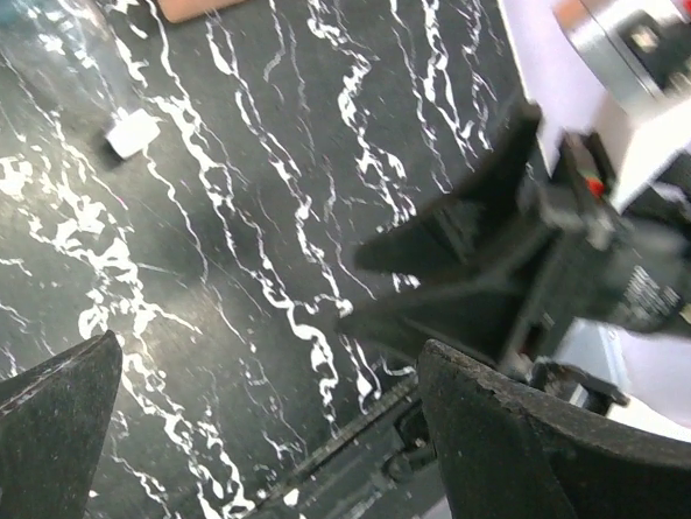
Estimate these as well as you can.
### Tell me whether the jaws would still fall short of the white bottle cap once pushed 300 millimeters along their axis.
No

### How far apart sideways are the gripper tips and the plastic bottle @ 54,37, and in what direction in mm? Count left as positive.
+128

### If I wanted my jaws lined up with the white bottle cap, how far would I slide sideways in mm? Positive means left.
+91

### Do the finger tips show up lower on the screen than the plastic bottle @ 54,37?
Yes

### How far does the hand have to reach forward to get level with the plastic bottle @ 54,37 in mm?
217

